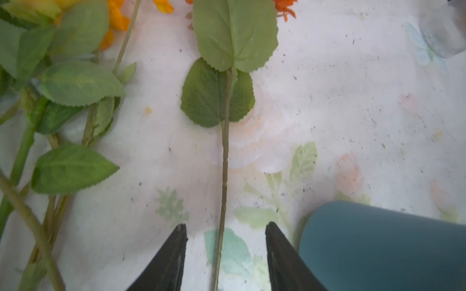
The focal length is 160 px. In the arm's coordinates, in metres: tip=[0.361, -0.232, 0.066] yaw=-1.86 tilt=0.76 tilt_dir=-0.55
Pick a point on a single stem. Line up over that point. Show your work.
Single stem: at (224, 161)
Spot straight below the gripper: (210, 218)
Gap right in the image ≈ 0.012 m
Gap up in the image ≈ 0.047 m
Image right, in the arm's axes = (cos(yaw), sin(yaw)) = (cos(-1.86), sin(-1.86)) = (-0.285, -0.958)
Image up, in the arm's axes = (-sin(yaw), cos(yaw)) = (0.958, -0.285)
Move = gap right × image right + gap up × image up = 0.012 × (-0.285, -0.958) + 0.047 × (0.958, -0.285) = (0.042, -0.025) m
New position = tip + move = (0.361, -0.232) + (0.042, -0.025) = (0.403, -0.257) m
Length of the move = √(0.042² + (-0.025)²) = 0.049 m
Lined up before moving (within 0.02 m)? 0.049 ≥ 0.02, so no
